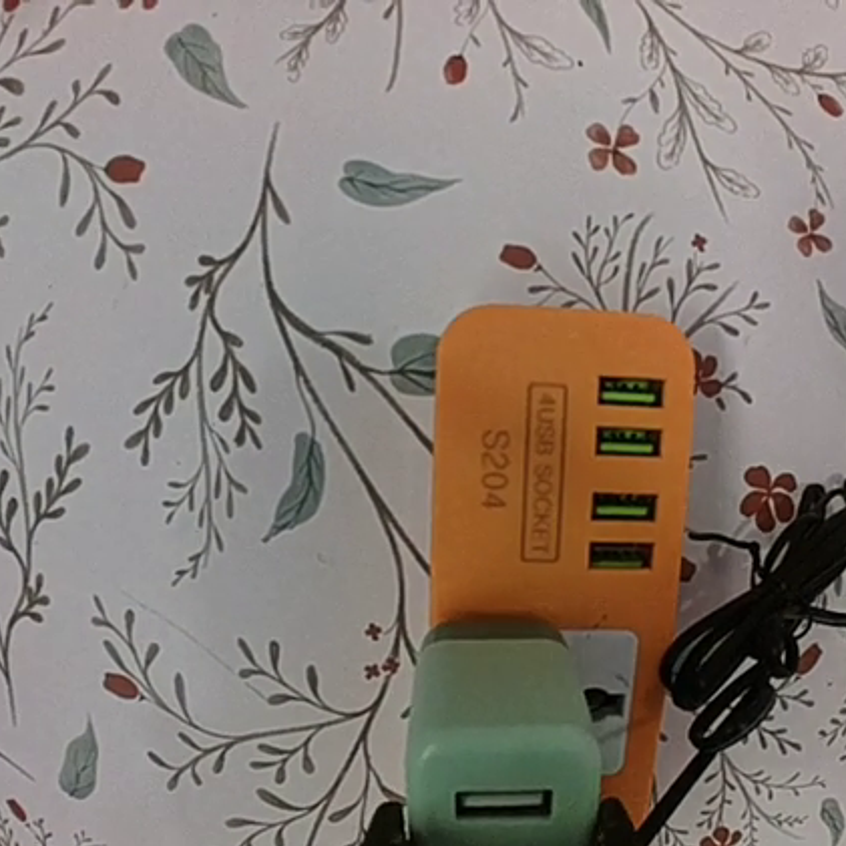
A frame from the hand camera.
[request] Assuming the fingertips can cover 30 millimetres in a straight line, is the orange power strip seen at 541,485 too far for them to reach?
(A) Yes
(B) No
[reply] (A) Yes
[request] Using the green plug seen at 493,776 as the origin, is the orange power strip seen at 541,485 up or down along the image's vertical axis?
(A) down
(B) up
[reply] (B) up
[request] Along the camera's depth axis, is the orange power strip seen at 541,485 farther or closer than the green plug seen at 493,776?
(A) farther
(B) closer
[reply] (A) farther
